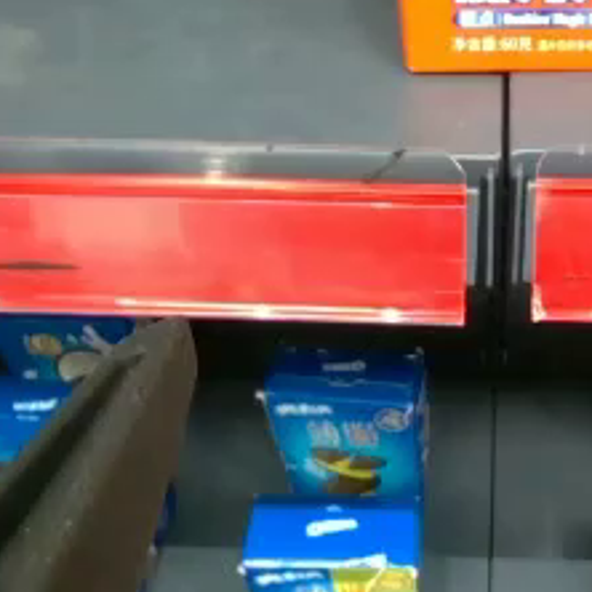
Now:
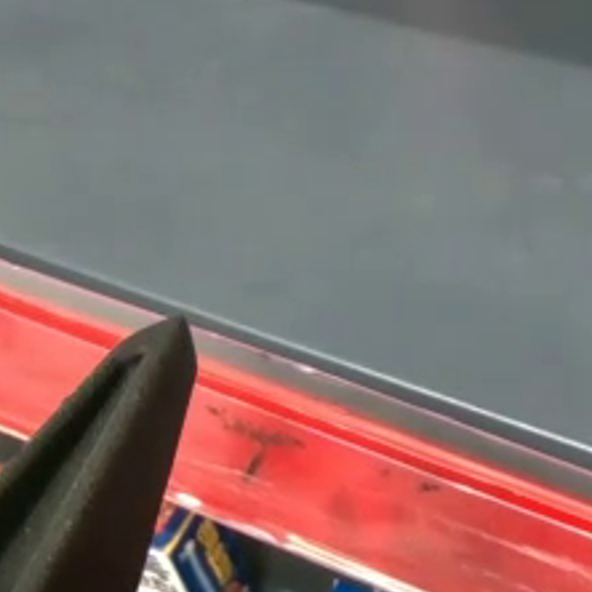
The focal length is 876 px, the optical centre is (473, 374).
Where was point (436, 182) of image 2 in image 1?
out of view
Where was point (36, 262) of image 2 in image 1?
out of view
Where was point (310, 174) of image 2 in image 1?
out of view
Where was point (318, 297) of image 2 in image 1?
out of view
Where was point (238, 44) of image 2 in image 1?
out of view
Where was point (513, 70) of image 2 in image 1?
out of view
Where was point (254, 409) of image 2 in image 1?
out of view
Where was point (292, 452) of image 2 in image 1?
out of view
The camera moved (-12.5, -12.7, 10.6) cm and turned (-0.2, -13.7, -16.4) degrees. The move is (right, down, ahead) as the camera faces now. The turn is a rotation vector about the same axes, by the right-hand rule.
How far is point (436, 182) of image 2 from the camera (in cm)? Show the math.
In image 1: out of view, so can't triangulate
Estimated depth ≈ 23.6 cm
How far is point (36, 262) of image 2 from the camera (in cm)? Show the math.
In image 1: out of view, so can't triangulate
Estimated depth ≈ 21.5 cm
